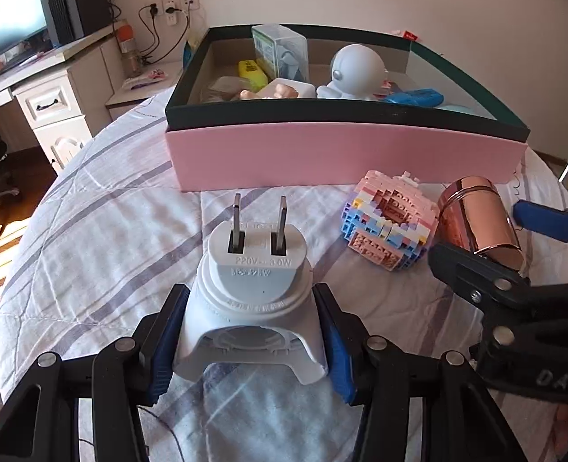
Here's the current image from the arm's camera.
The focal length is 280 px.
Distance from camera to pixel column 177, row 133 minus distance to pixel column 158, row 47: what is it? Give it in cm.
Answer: -87.3 centimetres
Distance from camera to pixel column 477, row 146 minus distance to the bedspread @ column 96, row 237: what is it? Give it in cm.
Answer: 2.5 centimetres
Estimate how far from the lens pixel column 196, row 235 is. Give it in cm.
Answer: 14.5 centimetres
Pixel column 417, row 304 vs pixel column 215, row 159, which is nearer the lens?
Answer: Pixel column 417, row 304
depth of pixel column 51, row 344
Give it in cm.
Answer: 9.3 centimetres
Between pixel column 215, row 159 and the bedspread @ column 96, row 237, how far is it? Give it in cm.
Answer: 8.6 centimetres
